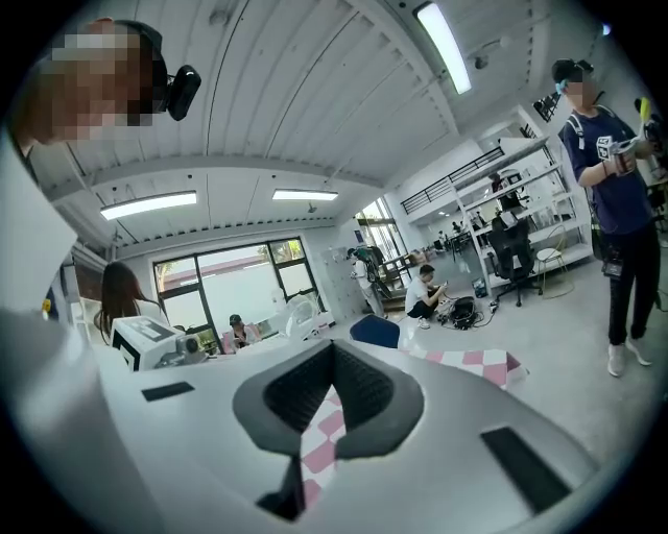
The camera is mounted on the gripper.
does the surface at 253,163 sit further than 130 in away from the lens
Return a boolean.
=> false
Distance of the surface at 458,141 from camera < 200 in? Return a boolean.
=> true
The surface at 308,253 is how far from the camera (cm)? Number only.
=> 421.4
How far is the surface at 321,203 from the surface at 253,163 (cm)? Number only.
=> 211.2
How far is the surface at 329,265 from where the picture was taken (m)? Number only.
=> 3.782
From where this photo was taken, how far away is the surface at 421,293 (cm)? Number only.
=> 200.5
